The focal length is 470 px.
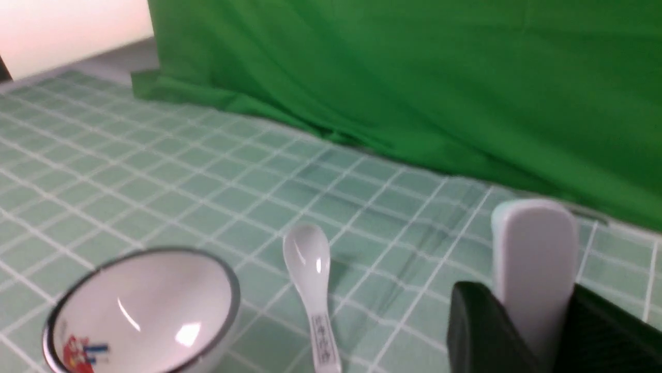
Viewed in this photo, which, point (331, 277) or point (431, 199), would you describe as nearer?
point (331, 277)

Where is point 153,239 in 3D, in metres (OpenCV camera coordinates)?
(-0.168, 0.040, 0.424)

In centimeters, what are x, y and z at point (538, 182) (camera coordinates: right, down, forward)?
(19.2, -1.3, 45.7)

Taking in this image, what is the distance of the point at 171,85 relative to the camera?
2.136 feet

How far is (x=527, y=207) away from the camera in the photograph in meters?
0.098

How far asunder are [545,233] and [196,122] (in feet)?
1.887

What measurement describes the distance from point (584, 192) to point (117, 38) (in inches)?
32.63

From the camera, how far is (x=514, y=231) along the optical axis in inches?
3.88

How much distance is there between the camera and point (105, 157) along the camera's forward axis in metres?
0.543

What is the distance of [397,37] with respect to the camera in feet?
1.576

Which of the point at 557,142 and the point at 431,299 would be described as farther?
the point at 557,142

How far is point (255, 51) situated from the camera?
0.601 m

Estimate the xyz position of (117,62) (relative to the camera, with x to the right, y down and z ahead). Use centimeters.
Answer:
(-37.8, -22.4, 79.9)

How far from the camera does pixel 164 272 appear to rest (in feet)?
1.092

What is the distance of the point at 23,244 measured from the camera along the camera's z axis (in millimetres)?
421

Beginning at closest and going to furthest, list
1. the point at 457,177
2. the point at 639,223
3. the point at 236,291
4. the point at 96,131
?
the point at 236,291 → the point at 639,223 → the point at 457,177 → the point at 96,131

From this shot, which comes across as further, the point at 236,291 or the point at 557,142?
the point at 557,142

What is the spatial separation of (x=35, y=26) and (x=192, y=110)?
0.381 metres

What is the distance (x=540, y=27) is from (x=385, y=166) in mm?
199

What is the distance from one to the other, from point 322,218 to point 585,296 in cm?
35.0

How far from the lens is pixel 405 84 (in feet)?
1.632

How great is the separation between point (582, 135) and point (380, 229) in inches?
7.82

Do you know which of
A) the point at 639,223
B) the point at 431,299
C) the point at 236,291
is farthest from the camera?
the point at 639,223
